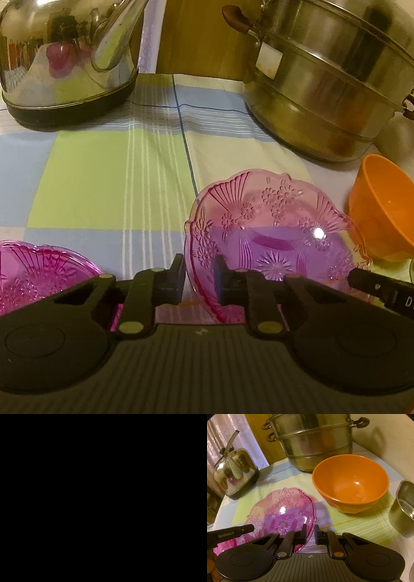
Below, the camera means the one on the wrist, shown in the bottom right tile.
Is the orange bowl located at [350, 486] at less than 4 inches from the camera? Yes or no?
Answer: No.
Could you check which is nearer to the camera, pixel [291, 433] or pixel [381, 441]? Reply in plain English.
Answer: Checking pixel [291, 433] against pixel [381, 441], the one with less depth is pixel [291, 433].
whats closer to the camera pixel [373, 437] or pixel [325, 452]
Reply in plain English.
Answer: Between pixel [373, 437] and pixel [325, 452], the lens is nearest to pixel [325, 452].
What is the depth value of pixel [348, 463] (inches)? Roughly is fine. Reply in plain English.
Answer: The distance between the lens and pixel [348, 463] is 8 inches.
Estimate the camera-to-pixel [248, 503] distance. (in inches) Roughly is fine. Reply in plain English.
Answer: The distance between the lens and pixel [248, 503] is 13 inches.
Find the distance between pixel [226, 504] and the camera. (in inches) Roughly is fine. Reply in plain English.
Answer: Pixel [226, 504] lies at roughly 15 inches from the camera.
